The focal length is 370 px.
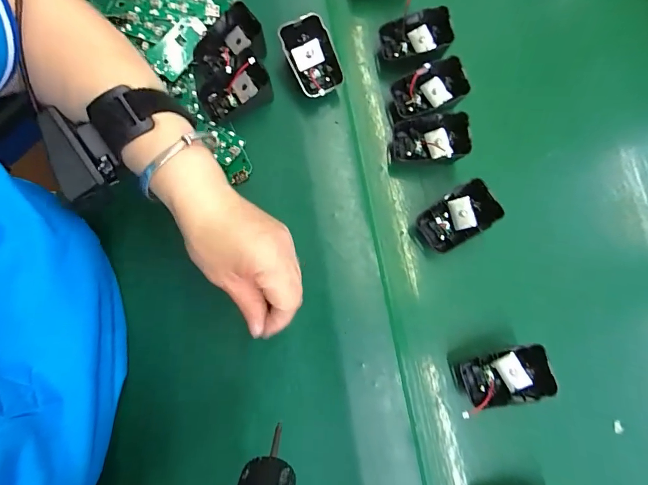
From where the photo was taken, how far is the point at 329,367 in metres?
0.334

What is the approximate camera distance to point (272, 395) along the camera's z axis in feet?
1.095

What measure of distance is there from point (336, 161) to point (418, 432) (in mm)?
263

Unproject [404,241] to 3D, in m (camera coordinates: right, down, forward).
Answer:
(0.079, -0.001, 0.364)

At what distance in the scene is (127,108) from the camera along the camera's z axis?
0.802 ft

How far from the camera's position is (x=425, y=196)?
379 millimetres

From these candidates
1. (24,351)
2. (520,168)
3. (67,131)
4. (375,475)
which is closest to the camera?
(24,351)

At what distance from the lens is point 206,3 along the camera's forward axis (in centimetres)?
38.5

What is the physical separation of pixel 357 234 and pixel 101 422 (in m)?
0.255

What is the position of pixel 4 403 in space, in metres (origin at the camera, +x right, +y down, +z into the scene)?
(-0.181, 0.091, 0.210)

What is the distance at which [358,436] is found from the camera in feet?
1.054

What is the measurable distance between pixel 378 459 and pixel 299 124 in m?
0.321

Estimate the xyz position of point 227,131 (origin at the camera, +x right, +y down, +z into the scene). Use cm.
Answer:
(-9.4, -10.8, 36.2)

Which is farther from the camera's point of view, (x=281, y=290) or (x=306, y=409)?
(x=306, y=409)

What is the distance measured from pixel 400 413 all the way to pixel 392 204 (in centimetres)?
19.3

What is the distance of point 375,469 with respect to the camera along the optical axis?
1.035ft

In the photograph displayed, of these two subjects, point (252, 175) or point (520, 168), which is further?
point (520, 168)

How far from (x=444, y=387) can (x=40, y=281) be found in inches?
13.00

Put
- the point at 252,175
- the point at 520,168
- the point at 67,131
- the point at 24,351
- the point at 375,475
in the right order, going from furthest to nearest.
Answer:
the point at 520,168
the point at 252,175
the point at 375,475
the point at 67,131
the point at 24,351

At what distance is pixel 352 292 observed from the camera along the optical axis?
1.121ft

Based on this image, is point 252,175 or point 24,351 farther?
point 252,175

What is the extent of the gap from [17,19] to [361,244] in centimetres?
29.4

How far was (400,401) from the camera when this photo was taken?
1.087 ft
